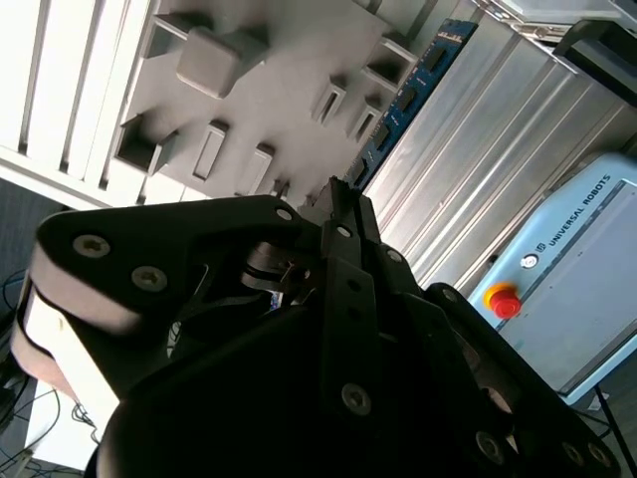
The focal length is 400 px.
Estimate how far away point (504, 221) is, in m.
0.416
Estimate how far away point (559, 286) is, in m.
0.419
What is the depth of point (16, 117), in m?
0.367
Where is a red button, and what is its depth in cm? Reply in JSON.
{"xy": [505, 304], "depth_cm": 39.8}
